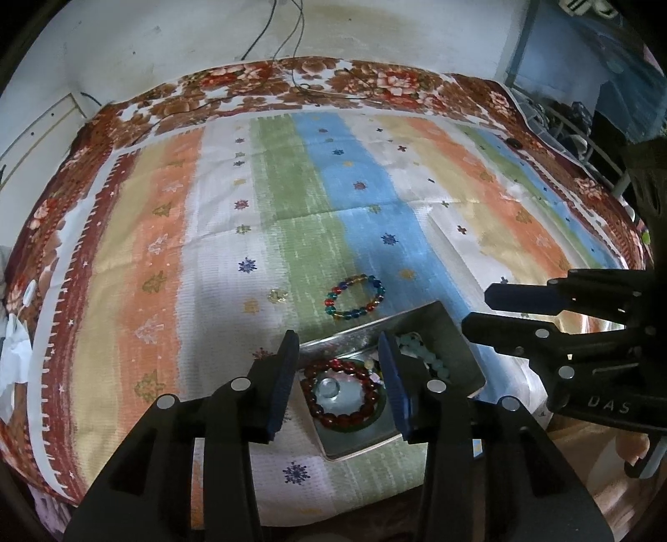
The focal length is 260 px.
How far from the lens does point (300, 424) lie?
0.202 m

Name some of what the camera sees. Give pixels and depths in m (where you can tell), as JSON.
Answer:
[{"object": "metal tray", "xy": [455, 329], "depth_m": 0.204}, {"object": "red bead bracelet", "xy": [329, 411]}]

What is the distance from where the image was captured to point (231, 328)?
24.8 cm

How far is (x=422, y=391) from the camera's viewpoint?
7.3 centimetres

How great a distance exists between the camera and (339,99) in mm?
659

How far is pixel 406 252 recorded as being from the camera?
1.102 ft

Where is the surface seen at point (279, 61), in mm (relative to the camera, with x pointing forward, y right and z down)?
(708, -222, -817)

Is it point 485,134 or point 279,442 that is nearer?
point 279,442

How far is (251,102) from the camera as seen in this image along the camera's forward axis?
1.968 ft

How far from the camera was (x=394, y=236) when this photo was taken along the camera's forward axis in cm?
34.9

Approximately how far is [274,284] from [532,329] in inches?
10.06

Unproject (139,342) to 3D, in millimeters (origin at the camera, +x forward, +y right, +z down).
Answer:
(218, -223, 76)

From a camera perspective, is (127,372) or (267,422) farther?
(127,372)

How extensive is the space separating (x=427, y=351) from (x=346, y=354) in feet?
0.273

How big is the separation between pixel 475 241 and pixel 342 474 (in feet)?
1.213

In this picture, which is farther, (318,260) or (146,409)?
(318,260)

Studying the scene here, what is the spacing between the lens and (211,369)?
0.715 ft

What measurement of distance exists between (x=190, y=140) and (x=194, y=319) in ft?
1.515
